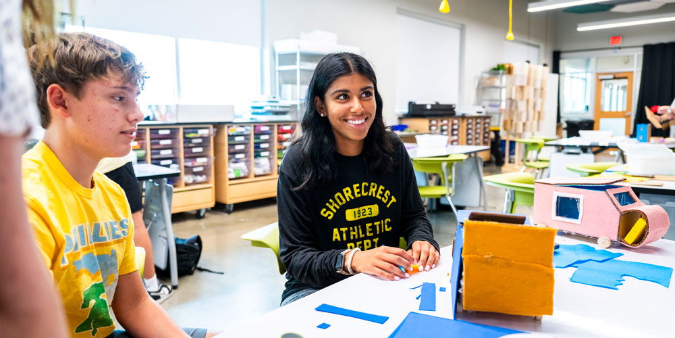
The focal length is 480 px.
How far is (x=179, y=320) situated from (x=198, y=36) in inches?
152

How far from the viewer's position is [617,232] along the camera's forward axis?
1.44 meters

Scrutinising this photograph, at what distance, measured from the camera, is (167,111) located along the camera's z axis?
4832 mm

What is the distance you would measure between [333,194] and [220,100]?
4706 millimetres

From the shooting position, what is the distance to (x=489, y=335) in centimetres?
88

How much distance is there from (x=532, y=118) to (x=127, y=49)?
973cm

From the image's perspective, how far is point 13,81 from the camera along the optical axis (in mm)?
272

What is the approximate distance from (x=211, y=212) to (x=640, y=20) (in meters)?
9.03

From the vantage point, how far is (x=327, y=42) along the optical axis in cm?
632

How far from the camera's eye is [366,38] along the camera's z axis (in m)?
7.44

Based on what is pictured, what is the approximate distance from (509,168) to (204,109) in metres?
6.20

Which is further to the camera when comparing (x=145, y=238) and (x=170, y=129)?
(x=170, y=129)

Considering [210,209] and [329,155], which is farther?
[210,209]

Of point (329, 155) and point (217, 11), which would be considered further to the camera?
point (217, 11)

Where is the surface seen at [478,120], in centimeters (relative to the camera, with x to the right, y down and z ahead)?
(269, -92, 923)

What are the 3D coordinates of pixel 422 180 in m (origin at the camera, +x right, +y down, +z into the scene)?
(0.84, 0.12, 4.76)

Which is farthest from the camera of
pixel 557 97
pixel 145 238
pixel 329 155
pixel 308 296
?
pixel 557 97

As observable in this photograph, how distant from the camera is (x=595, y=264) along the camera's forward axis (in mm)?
1292

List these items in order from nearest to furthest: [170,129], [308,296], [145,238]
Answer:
[308,296] → [145,238] → [170,129]

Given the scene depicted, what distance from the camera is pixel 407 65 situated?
28.4 ft

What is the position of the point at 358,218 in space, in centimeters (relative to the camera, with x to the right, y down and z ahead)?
(7, 16, 159)

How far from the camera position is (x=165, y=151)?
482 cm

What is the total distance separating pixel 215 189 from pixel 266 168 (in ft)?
2.13
